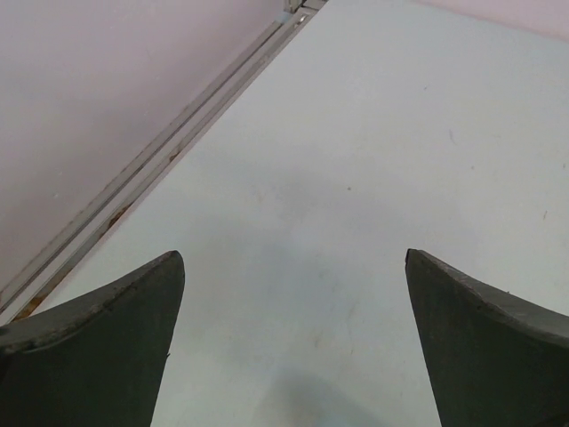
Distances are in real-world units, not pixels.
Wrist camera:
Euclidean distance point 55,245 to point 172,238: 12 centimeters
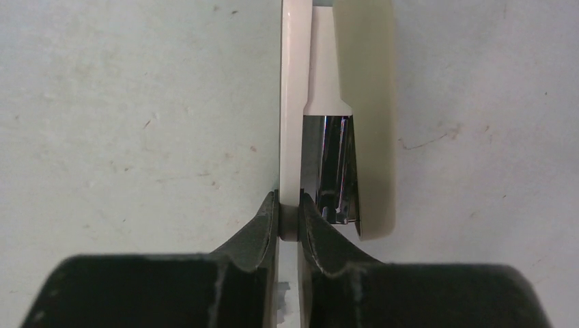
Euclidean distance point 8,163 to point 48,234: 3 centimeters
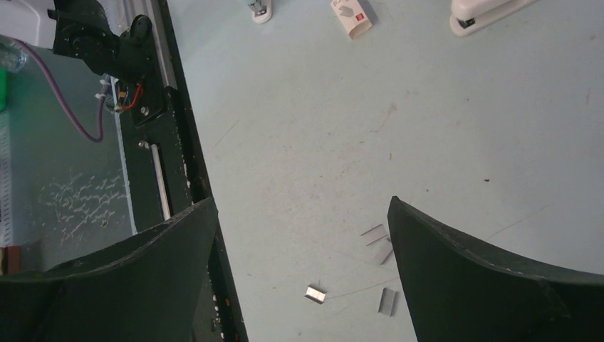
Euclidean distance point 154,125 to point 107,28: 15 centimeters
